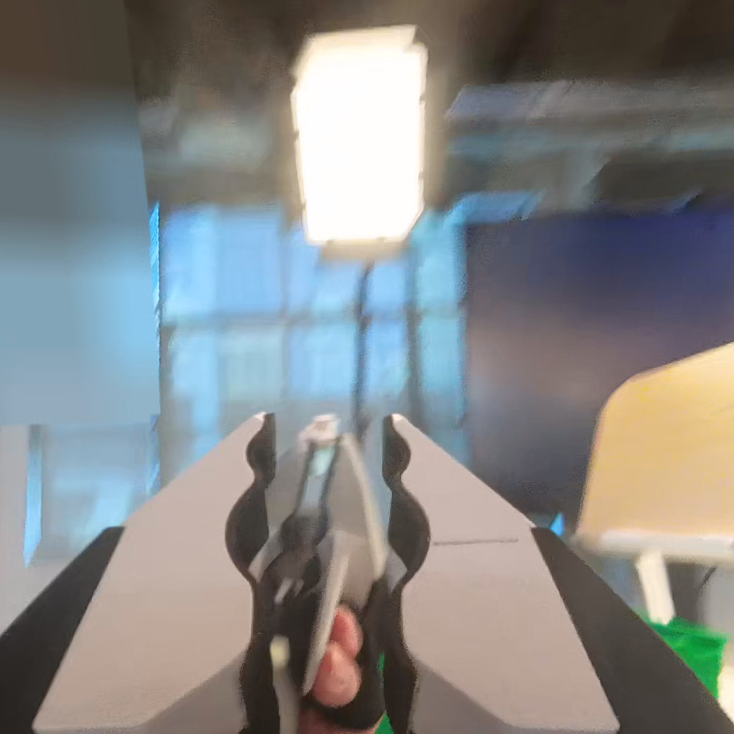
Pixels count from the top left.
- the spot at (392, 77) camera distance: 1.038 meters.
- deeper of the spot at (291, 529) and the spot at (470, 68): The spot at (470, 68).
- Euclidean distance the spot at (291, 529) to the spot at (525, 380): 1.580 meters.
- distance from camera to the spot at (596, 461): 0.761 meters.
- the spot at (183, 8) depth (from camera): 2.690 meters.
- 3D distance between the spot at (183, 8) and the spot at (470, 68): 1.390 meters.
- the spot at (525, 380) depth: 1.667 meters.
